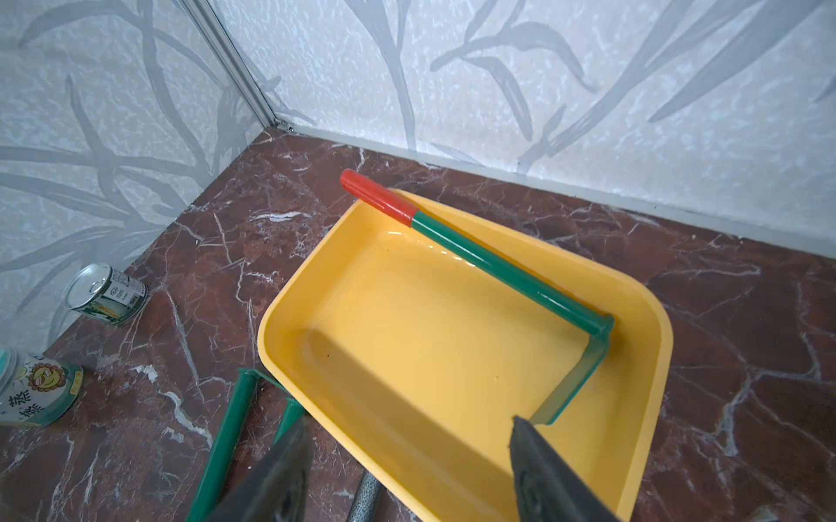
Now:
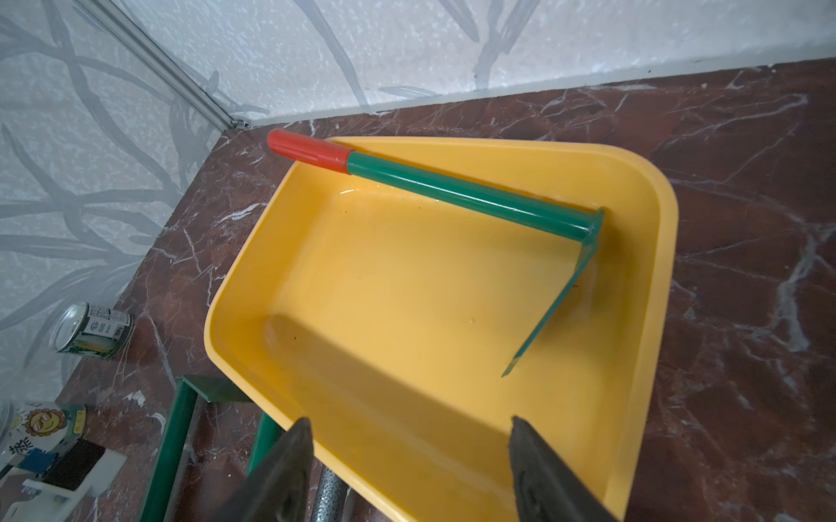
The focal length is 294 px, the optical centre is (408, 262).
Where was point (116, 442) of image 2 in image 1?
[120, 412]
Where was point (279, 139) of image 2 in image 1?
[352, 180]
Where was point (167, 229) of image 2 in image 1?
[195, 207]
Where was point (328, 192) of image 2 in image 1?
[377, 229]
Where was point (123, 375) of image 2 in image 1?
[132, 345]
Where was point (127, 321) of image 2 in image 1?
[142, 291]
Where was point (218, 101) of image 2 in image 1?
[269, 99]
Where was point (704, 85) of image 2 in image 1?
[694, 236]
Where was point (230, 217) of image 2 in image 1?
[268, 216]
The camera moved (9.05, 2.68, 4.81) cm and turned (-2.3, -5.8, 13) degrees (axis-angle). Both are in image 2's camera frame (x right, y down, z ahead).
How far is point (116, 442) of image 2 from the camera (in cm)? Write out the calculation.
In image 1: (120, 412)
Lens distortion: small, but non-square pixels can throw off triangulation
Estimated depth ≈ 38.6 cm
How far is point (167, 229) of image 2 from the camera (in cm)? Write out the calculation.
In image 1: (195, 207)
Lens distortion: small
With the camera's turn undone = (195, 207) rotated by (2.3, 5.8, -13) degrees = (229, 242)
Shift in x = 229 − 167 = 62 px
Pixels from centre = 229 − 408 = -179 px
Depth = (focal length × move right − pixels from centre × move ahead) / shift = (294 × 9.05 − (-179) × 4.81) / 62 = (2660.7 − (-860.99)) / 62 = 3521.69 / 62 = 56.8 cm
